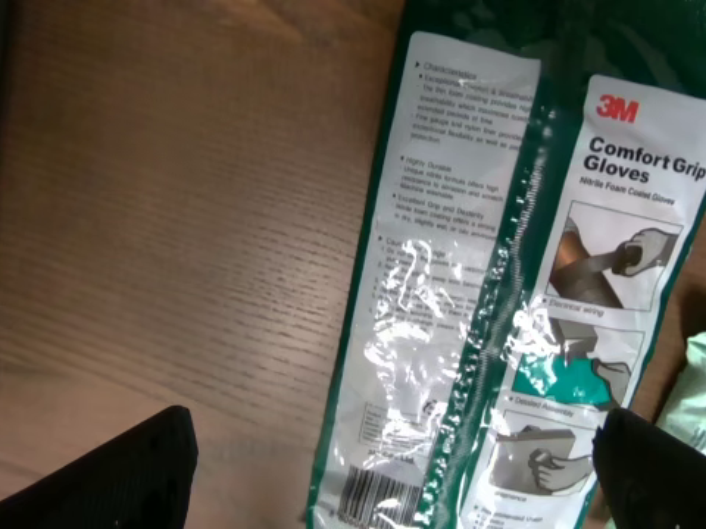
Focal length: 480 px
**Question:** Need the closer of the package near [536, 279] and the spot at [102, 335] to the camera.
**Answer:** package near [536, 279]

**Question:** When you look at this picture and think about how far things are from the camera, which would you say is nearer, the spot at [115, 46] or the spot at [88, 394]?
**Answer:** spot at [115, 46]

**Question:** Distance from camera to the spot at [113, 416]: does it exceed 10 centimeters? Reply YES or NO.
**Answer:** YES

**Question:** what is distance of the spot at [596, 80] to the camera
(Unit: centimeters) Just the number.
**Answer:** 17.0

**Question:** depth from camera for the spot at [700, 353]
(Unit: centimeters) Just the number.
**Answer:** 19.2

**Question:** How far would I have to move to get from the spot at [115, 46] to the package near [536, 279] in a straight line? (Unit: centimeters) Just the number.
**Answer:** 19.6

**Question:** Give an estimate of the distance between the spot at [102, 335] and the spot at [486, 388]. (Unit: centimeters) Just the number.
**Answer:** 18.4

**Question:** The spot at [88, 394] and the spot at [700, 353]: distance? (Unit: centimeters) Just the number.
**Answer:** 29.0

